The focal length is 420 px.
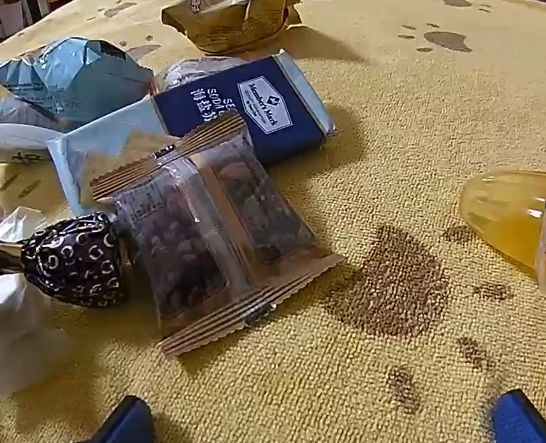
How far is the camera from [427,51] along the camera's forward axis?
0.265 meters

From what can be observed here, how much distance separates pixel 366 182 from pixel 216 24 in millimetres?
164

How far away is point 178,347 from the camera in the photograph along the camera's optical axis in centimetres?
12.3

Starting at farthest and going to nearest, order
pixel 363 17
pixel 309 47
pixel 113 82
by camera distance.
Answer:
pixel 363 17
pixel 309 47
pixel 113 82

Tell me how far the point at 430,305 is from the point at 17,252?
13.9 cm

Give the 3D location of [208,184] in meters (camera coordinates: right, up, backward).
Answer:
(-0.022, 0.013, -0.141)

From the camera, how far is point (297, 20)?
30.3cm

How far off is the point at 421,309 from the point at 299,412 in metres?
0.051

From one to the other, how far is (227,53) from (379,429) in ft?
0.858

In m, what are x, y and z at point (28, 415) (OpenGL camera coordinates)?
(-0.084, -0.060, -0.111)

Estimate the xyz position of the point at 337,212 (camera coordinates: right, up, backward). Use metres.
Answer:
(0.024, 0.004, -0.159)

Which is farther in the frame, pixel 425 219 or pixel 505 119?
pixel 505 119

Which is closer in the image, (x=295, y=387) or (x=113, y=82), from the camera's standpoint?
(x=295, y=387)

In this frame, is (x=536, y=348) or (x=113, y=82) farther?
(x=113, y=82)

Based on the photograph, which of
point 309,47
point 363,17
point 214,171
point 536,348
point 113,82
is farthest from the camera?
point 363,17

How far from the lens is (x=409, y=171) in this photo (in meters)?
0.172

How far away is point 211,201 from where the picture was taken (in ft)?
0.452

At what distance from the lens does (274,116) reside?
17.8cm

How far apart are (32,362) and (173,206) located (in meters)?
0.071

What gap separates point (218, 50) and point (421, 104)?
14.6 cm

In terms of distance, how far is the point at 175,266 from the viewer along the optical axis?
128 millimetres

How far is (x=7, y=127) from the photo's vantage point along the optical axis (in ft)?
0.626

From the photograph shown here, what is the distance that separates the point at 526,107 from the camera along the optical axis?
209 millimetres
